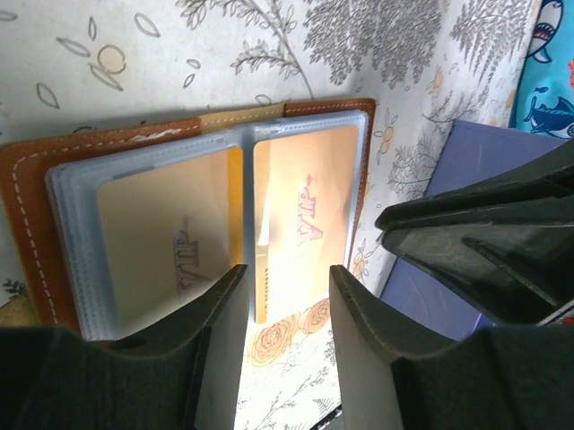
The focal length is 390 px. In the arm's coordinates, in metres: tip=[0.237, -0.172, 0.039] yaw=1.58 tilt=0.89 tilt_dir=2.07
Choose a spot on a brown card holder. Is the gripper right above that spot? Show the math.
Brown card holder: at (23, 159)
Spot straight below the gripper: (266, 254)
Offset right in the image ≈ -0.069 m
Offset up in the image ≈ 0.057 m
Image right, in the arm's axes = (cos(yaw), sin(yaw)) = (cos(1.58), sin(1.58)) = (-0.009, 1.000)
Image up, in the arm's axes = (-sin(yaw), cos(yaw)) = (-1.000, -0.009)
Move = offset right × image right + offset up × image up = -0.069 × (-0.009, 1.000) + 0.057 × (-1.000, -0.009) = (-0.056, -0.070) m
New position = tip + move = (0.237, -0.172) + (-0.056, -0.070) = (0.181, -0.242) m
Distance to move = √((-0.056)² + (-0.070)²) = 0.090 m
Lined up (within 0.02 m)? 0.090 ≥ 0.02, so no
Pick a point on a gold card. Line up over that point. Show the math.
Gold card: at (306, 166)
Spot straight below the gripper: (266, 254)
Offset right in the image ≈ 0.021 m
Offset up in the image ≈ 0.033 m
Image right, in the arm's axes = (cos(yaw), sin(yaw)) = (cos(1.58), sin(1.58)) = (-0.009, 1.000)
Image up, in the arm's axes = (-sin(yaw), cos(yaw)) = (-1.000, -0.009)
Move = offset right × image right + offset up × image up = 0.021 × (-0.009, 1.000) + 0.033 × (-1.000, -0.009) = (-0.033, 0.021) m
New position = tip + move = (0.237, -0.172) + (-0.033, 0.021) = (0.204, -0.151) m
Distance to move = √((-0.033)² + 0.021²) = 0.039 m
Lined up already (within 0.02 m)? 0.039 ≥ 0.02, so no
